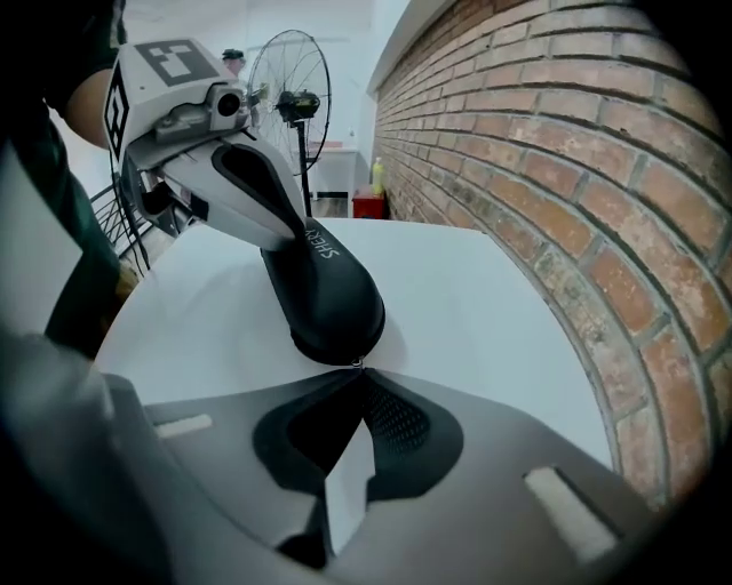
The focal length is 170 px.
Operator: Which of the case @ (326, 286) and the point at (247, 310) is the camera farther from?
Robot: the point at (247, 310)
Operator: Looking at this photo, what's the depth of the point at (325, 174)?
Robot: approx. 211.4 centimetres
Operator: Who is nearer to the camera, the point at (477, 177) or the point at (372, 207)?
Robot: the point at (477, 177)
Operator: In this picture, how far from the camera is the point at (352, 186)?
Robot: approx. 156.7 centimetres
Operator: Tell me how far it is between the point at (523, 344) and the case @ (326, 286).
Robot: approx. 20.7 centimetres
Operator: Say the depth of the point at (390, 270).
Robot: approx. 20.4 centimetres
Operator: What is the depth value of the point at (523, 344)?
Robot: approx. 14.2 centimetres
